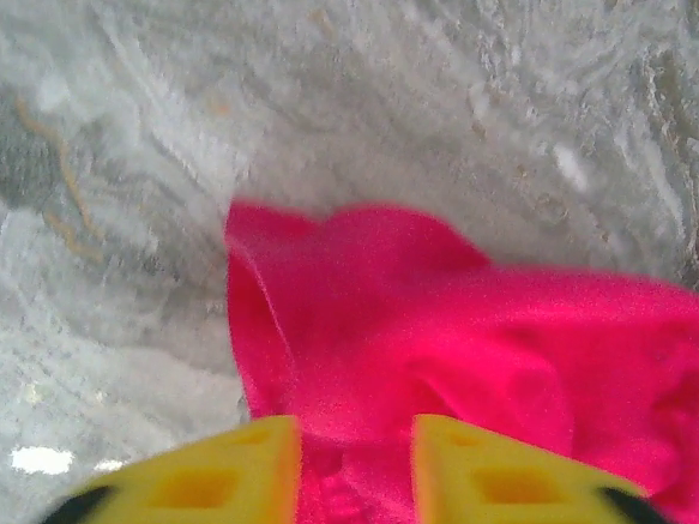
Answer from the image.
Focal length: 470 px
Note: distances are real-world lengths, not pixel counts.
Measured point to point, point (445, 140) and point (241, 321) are 13.7 cm apart.
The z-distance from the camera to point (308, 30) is 21.6 cm.
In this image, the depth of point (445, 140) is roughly 24.3 cm.
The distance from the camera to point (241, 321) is 22.0 cm.
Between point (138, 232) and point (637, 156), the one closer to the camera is point (138, 232).
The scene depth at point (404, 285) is 21.5 cm.
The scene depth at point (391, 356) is 20.9 cm.
